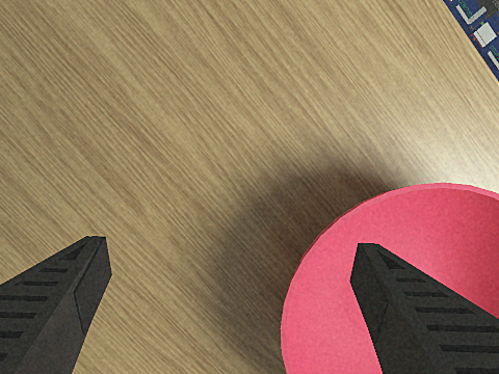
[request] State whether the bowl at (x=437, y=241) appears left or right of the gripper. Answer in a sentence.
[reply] Compared with the jaws, the bowl at (x=437, y=241) is off to the right.
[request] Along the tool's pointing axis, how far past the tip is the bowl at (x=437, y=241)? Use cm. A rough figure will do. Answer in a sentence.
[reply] Moving straight along its axis, the tool tip reaches the level of the bowl at (x=437, y=241) after 12 centimetres.
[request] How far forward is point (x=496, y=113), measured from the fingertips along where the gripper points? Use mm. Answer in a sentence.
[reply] To be level with point (x=496, y=113), the gripper must still advance 157 millimetres.
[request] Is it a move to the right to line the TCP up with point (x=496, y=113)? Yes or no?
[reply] Yes.
